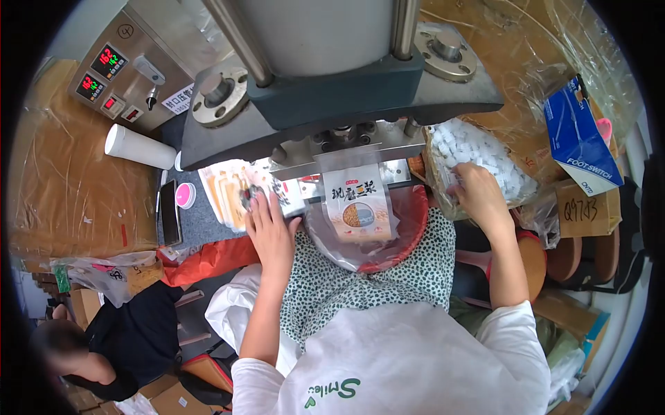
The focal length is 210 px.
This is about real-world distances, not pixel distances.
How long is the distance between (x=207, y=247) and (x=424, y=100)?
0.685m

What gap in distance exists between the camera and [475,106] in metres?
0.111

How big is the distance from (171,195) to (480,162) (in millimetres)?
667

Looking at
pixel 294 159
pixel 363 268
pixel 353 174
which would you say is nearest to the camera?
pixel 294 159

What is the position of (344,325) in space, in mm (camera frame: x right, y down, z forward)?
(16, 175, 283)

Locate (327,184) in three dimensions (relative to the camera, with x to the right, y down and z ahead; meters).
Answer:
(-0.010, -0.038, 0.340)

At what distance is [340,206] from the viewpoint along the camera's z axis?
331mm

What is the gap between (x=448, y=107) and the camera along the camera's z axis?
0.114 m

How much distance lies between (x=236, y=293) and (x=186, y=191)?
1.109 feet

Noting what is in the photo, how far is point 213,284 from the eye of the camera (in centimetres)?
101.5

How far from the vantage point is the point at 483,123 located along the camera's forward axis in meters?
0.237

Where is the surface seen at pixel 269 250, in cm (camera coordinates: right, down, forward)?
(-10.8, 7.1, 34.4)

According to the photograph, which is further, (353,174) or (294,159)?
(353,174)

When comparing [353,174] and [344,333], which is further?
[353,174]

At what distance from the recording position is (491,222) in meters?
0.213

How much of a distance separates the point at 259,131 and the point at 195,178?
1.332ft

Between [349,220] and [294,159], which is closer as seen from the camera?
[294,159]

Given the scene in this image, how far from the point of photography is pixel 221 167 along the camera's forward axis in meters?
0.388

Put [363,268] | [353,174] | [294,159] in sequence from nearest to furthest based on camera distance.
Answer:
[294,159] < [353,174] < [363,268]

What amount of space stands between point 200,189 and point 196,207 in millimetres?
41

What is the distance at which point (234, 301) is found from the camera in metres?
0.550

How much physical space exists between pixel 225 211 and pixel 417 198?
477mm

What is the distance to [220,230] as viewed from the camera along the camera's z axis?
39.2cm
